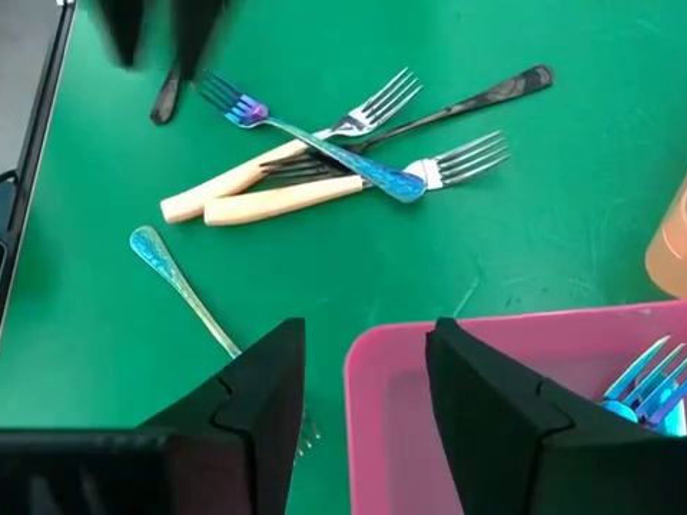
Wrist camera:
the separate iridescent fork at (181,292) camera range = 31 centimeters
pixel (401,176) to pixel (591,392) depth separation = 7 centimeters
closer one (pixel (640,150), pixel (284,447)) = Pixel (284,447)
